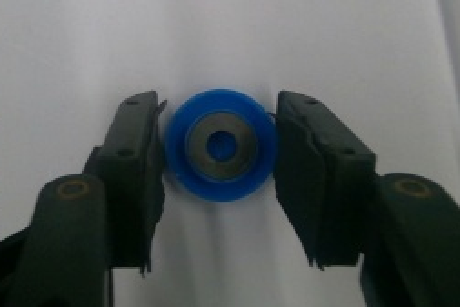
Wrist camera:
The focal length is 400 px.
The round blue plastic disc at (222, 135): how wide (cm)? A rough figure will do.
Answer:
Approx. 3 centimetres.
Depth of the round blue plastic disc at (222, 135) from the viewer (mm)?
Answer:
Approx. 99 millimetres.
